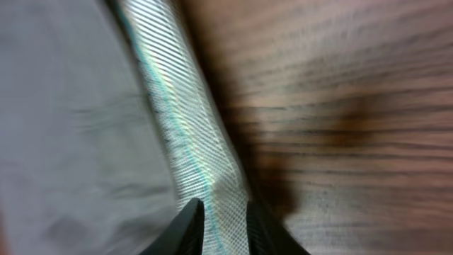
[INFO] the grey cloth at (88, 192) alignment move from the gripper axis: 12.2 centimeters to the left / 6.7 centimeters down.
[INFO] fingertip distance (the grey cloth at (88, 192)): 16.5 centimeters.
